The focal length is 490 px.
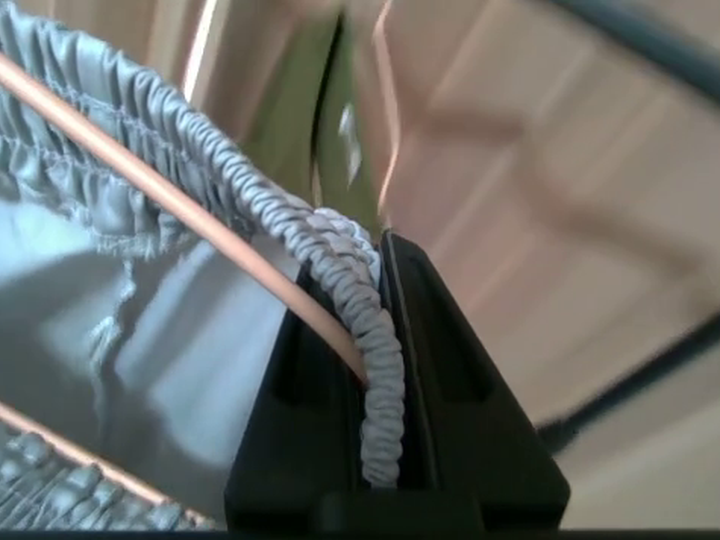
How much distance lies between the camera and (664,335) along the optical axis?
673mm

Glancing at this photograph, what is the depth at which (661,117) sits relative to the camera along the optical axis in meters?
0.506

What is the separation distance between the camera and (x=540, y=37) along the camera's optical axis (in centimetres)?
49.2

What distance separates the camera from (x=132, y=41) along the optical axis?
0.578m

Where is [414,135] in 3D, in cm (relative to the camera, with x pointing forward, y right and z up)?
(58.4, 6.3, 15.6)

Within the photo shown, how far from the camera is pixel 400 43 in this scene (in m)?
0.512

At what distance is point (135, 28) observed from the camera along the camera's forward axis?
22.15 inches

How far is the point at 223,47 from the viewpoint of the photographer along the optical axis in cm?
57.6

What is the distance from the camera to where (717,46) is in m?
0.460

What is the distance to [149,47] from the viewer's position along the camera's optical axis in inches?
23.00

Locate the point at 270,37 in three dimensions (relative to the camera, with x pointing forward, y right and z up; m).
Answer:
(0.574, -0.105, 0.272)
